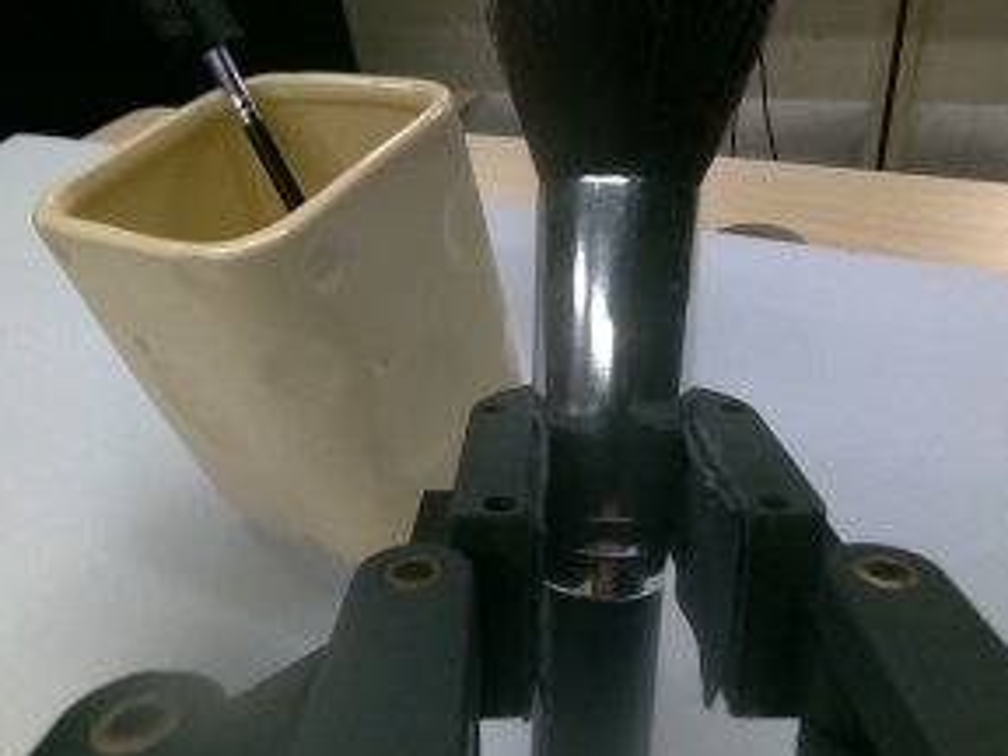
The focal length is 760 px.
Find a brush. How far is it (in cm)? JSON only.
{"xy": [628, 57], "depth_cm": 7.7}
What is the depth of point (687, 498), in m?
0.09
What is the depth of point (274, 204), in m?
0.23
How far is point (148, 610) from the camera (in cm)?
22.2
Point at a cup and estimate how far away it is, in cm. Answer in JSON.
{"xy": [302, 323], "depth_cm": 15.4}
